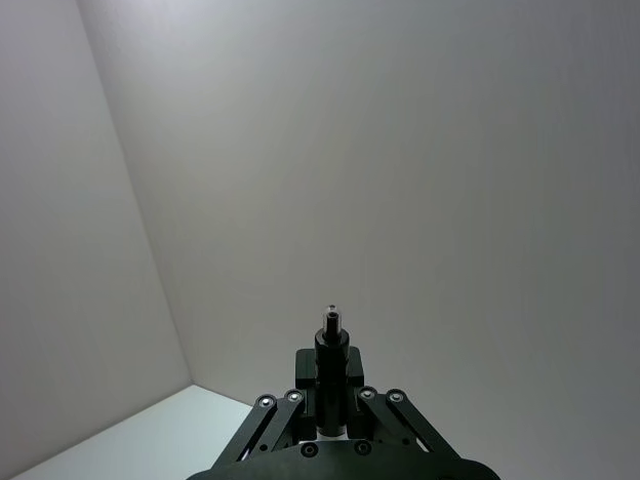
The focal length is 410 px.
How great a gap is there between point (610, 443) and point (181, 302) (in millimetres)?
760

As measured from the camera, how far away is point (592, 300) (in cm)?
31.7

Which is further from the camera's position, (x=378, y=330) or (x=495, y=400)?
(x=378, y=330)

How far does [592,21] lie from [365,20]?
0.197 metres

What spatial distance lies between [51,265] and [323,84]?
2.090 ft

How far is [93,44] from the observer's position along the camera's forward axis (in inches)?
32.93

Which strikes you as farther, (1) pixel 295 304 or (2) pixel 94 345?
(2) pixel 94 345

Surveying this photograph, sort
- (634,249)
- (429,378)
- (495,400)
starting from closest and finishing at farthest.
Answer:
(634,249) → (495,400) → (429,378)

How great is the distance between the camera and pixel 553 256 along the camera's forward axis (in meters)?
0.330

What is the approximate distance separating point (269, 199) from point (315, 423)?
1.498 feet

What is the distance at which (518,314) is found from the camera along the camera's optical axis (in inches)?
14.26

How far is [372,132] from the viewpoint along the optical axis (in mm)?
422

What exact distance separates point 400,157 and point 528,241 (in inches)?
5.65

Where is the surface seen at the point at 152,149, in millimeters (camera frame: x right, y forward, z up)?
(-324, 777, 176)

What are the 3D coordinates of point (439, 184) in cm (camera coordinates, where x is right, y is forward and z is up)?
(11.4, 38.5, 5.3)

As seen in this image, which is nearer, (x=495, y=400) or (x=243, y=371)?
(x=495, y=400)

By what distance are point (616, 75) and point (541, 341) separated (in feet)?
0.713

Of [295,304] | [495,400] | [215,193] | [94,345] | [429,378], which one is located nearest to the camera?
[495,400]

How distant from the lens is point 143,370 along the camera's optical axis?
2.864ft

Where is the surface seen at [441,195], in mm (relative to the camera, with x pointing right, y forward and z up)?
(116, 386, 43)

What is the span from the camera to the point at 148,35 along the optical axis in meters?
0.677

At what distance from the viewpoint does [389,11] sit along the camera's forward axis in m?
0.374

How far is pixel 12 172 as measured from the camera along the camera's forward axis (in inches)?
28.20
